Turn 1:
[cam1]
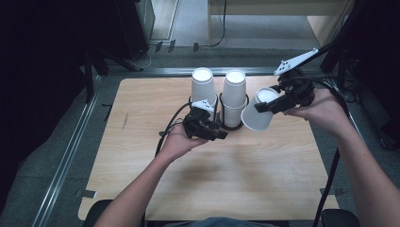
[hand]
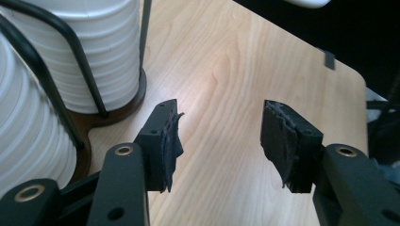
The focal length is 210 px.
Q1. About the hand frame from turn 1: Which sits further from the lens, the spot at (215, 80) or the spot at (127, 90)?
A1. the spot at (215, 80)

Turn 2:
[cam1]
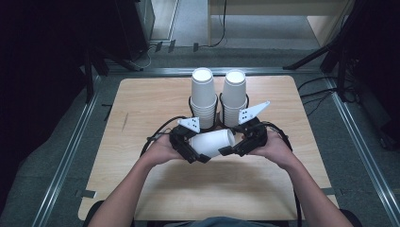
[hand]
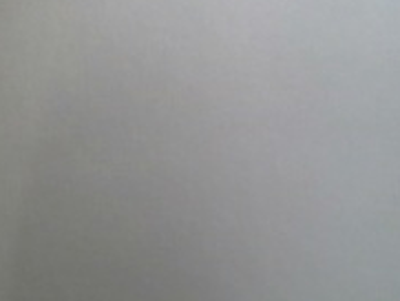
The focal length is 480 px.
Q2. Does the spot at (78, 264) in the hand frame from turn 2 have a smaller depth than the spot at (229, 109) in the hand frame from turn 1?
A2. yes

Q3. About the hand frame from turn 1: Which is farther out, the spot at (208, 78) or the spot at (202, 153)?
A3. the spot at (208, 78)

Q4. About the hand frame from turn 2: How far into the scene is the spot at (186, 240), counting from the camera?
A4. roughly 5.2cm

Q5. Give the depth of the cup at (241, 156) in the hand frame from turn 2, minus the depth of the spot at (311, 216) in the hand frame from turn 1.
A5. -17.3cm

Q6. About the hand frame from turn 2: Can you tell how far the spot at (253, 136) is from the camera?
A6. roughly 5.6cm

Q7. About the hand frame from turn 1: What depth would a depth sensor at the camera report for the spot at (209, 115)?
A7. roughly 25.6cm

